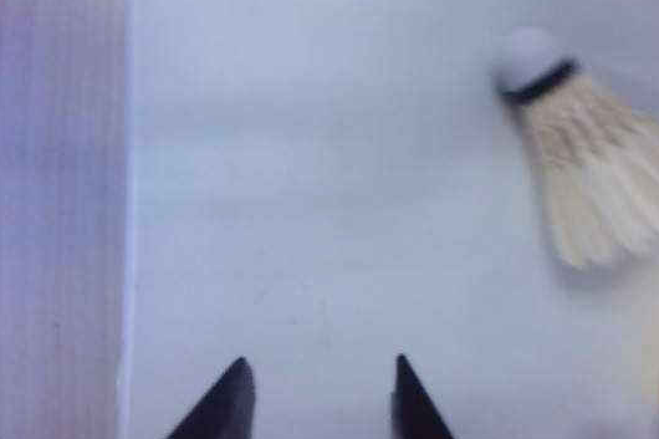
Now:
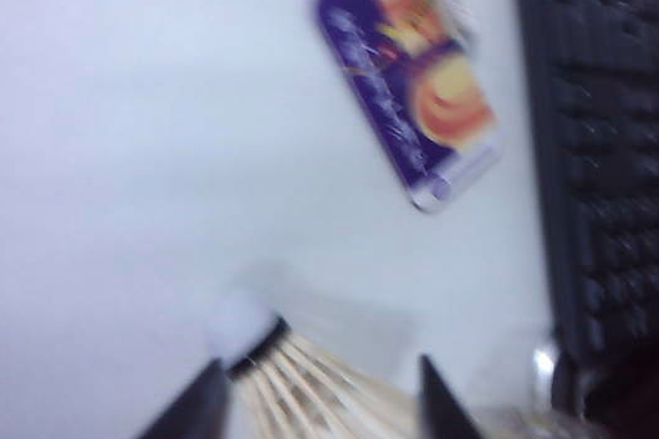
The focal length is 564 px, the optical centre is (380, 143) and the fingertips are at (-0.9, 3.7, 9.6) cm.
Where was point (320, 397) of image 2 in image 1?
[603, 133]
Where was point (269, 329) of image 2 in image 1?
[559, 65]
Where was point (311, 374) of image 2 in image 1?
[596, 112]
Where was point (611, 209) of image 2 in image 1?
out of view
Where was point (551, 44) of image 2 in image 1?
out of view
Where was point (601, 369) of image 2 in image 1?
out of view
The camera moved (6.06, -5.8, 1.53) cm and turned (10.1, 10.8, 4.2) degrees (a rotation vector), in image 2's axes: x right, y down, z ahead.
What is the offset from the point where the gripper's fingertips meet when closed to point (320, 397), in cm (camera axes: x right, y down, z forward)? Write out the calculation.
In image 1: (603, 133)
Lens distortion: small
Without the rotation = (603, 133) rotated by (-10.1, -10.8, -4.2) degrees = (491, 219)
Shift in y = 219 - 397 = -178 px
Pixels from centre = 219 - 143 = 76 px
Depth = (focal length * move down - pixels from centre * move ahead) / shift = (564 * (-5.8) - 76 * 1.53) / (-178) = (-3271.2 - 116.28) / (-178) = -3387.48 / (-178) = 19.0 cm
Right of the camera = (x - centre x) * depth / focal length = (320 - 380) * 19.0 / 564 = -2.0 cm
Down from the camera = (y - centre y) * depth / focal length = (397 - 143) * 19.0 / 564 = 8.6 cm
Offset = (right, down, depth) - fingertips = (-2.0, 8.6, 19.0) - (-0.9, 3.7, 9.6) = (-1.1, 4.9, 9.4) cm
Would closing now pinch that exact spot? no
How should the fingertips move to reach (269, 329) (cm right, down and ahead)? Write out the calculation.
In image 1: (559, 65)
Lens distortion: small
Without the rotation = (559, 65) rotated by (-10.1, -10.8, -4.2) degrees = (444, 158)
Shift in x = 444 - 269 = 175 px
Pixels from centre = 444 - 380 = 64 px
Depth = (focal length * move right - pixels from centre * move ahead) / shift = (564 * 6.06 - 64 * 1.53) / 175 = (3417.84 - 97.92) / 175 = 3319.92 / 175 = 19.0 cm
Right of the camera = (x - centre x) * depth / focal length = (269 - 380) * 19.0 / 564 = -3.7 cm
Down from the camera = (y - centre y) * depth / focal length = (329 - 143) * 19.0 / 564 = 6.3 cm
Offset = (right, down, depth) - fingertips = (-3.7, 6.3, 19.0) - (-0.9, 3.7, 9.6) = (-2.8, 2.6, 9.4) cm
Would closing now pinch that exact spot? no
